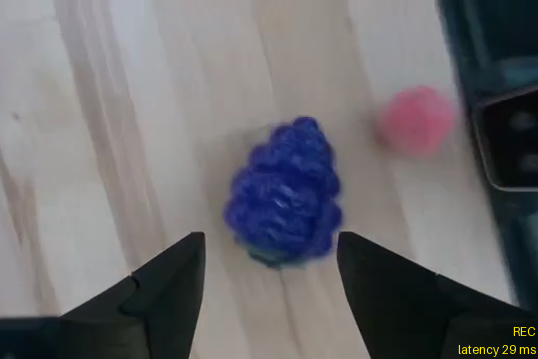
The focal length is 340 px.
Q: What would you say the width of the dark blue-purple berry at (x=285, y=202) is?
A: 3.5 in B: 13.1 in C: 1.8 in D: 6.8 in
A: C
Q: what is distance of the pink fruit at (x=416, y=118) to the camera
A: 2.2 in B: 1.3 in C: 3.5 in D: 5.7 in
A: D
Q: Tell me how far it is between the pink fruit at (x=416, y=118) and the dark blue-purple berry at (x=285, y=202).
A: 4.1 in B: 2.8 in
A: B
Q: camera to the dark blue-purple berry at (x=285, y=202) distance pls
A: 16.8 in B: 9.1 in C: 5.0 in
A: C
